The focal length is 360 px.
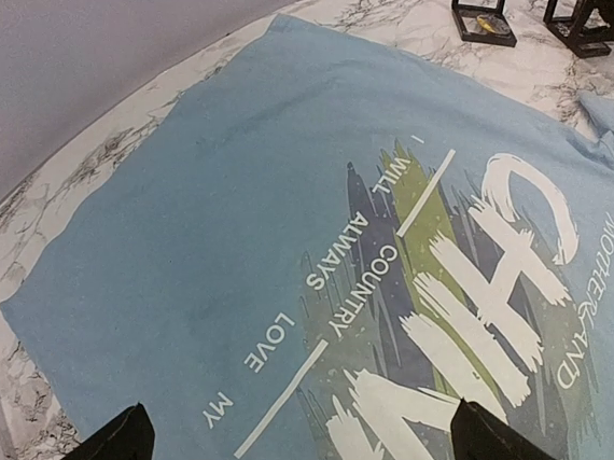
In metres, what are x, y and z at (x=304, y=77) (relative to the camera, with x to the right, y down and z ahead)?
(-0.002, -0.157, 0.352)

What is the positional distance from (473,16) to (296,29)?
22.4 cm

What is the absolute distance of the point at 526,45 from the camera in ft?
1.149

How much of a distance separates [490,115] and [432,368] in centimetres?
23.3

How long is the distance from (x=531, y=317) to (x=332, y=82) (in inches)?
10.84

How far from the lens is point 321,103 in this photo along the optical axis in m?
0.329

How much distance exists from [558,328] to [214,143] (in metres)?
0.323

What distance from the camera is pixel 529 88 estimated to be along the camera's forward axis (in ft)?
1.034

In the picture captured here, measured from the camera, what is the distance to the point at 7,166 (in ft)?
1.163

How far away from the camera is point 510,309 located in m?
0.219

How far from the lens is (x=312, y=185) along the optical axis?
286 millimetres

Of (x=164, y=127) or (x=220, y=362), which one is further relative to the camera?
(x=164, y=127)

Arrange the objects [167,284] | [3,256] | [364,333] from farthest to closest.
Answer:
[3,256] → [167,284] → [364,333]

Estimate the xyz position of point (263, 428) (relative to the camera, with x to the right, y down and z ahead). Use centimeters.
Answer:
(-2.7, 12.6, 20.7)

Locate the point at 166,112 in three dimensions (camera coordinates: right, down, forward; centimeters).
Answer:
(-15.3, -12.9, 36.3)

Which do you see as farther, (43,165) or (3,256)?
(43,165)

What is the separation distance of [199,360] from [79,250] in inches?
6.51

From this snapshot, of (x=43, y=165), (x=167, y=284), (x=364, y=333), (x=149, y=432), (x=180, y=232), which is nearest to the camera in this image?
(x=149, y=432)

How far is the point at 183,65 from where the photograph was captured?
0.405 metres

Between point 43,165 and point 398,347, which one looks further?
point 43,165

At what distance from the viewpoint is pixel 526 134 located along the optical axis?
285mm

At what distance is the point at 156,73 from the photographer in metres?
0.408

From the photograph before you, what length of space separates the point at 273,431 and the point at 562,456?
19.6cm
